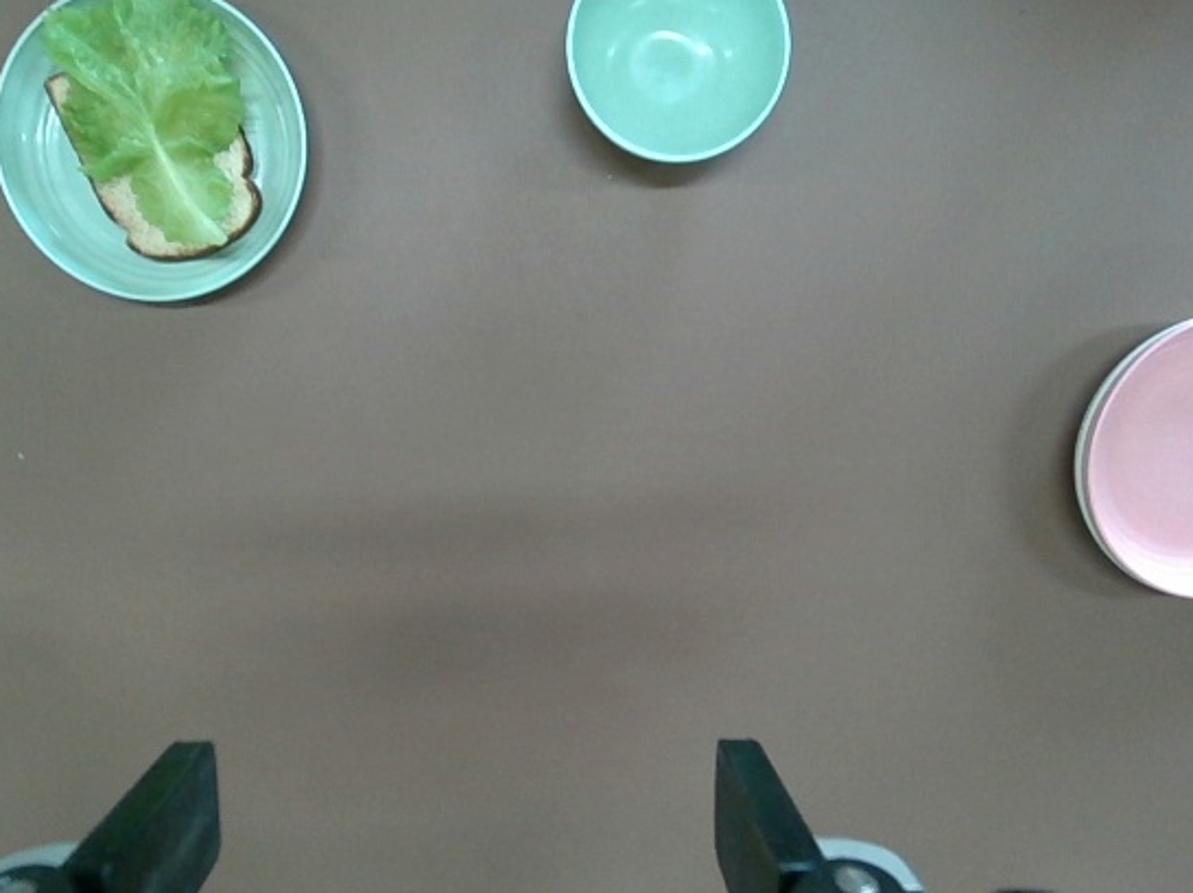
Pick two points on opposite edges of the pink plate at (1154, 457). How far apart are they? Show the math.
Real size ≈ 16.5 cm
Opposite edges: (1143, 341), (1143, 584)
Size in pixels = 584 - 341 = 243 px
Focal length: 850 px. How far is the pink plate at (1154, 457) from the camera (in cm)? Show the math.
Depth = focal length * real size / size in pixels = 850 * 16.5 / 243 = 57.7 cm
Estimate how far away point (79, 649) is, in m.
0.604
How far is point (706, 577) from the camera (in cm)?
60.1
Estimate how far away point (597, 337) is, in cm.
57.9
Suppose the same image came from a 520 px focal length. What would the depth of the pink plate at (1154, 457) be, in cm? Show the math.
Depth = focal length * real size / size in pixels = 520 * 16.5 / 243 = 35.3 cm
